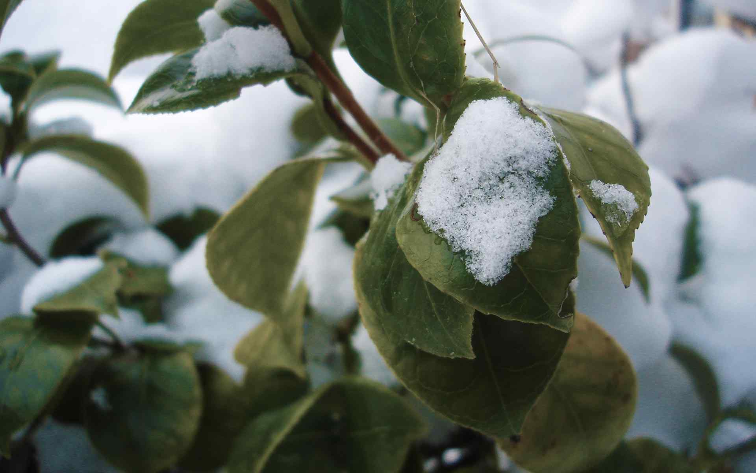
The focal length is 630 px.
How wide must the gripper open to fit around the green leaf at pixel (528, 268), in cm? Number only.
4.4
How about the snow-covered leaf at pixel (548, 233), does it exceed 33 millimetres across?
Yes.
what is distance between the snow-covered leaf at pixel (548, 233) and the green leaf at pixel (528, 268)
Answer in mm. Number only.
11
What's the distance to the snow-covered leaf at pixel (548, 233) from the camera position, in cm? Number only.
16.6
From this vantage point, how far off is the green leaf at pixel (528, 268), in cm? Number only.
16.9
